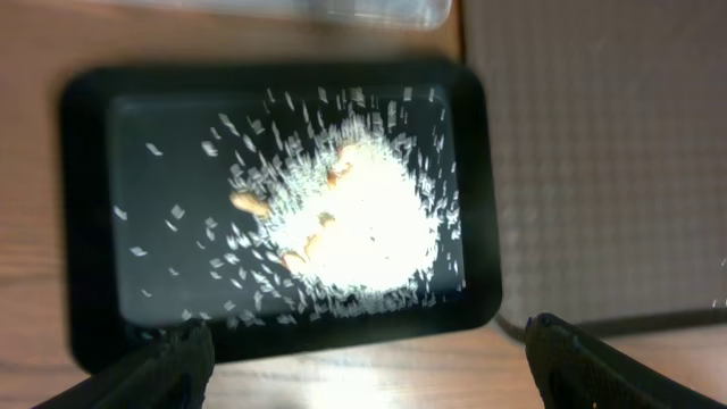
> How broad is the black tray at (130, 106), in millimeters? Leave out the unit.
281
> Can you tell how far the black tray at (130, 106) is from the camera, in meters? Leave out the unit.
0.253
